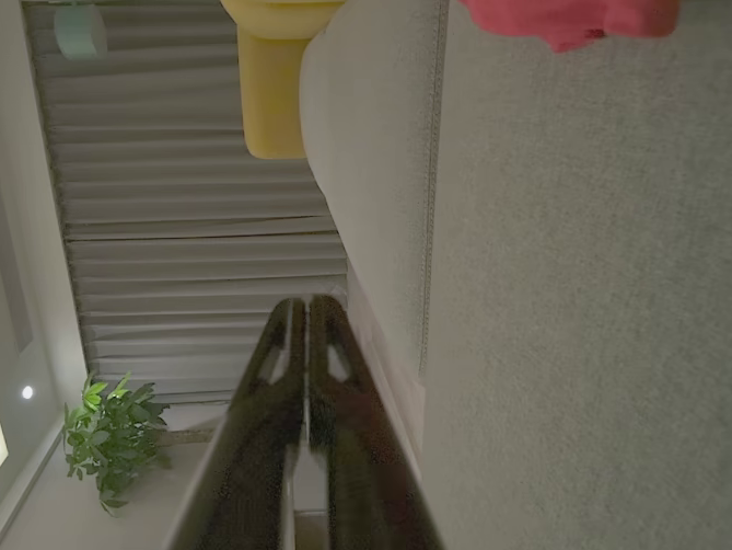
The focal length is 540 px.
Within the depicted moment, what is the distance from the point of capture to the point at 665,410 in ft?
0.557

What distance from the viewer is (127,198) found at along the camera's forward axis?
3540 millimetres

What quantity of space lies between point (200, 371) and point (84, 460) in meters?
1.087

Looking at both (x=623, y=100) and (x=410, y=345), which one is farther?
(x=410, y=345)

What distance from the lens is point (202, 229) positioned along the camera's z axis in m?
3.690

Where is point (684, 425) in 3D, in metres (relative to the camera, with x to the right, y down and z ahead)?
(0.090, 0.043, 0.163)

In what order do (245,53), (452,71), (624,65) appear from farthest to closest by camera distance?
(245,53) → (452,71) → (624,65)

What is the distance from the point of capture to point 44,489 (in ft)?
10.547

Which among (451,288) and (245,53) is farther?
(245,53)

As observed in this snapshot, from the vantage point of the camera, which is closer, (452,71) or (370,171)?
(452,71)

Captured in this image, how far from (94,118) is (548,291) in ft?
12.326

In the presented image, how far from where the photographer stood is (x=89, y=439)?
3.137 metres

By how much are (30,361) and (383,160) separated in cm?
376.4

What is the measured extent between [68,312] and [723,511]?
13.655 ft

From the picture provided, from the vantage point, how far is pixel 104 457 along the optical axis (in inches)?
122.39

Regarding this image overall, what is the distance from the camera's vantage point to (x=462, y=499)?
34.6 cm

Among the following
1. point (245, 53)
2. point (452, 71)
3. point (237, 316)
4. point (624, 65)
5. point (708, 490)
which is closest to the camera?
point (708, 490)

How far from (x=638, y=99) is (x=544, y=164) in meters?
0.057

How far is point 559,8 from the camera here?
0.598 feet

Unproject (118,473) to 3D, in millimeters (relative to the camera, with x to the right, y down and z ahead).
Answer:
(-1518, 1226, 3163)

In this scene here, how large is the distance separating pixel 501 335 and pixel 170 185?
3.627 meters

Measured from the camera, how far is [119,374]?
3.949 meters

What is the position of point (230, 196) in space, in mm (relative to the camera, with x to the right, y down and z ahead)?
(-939, -543, 3651)
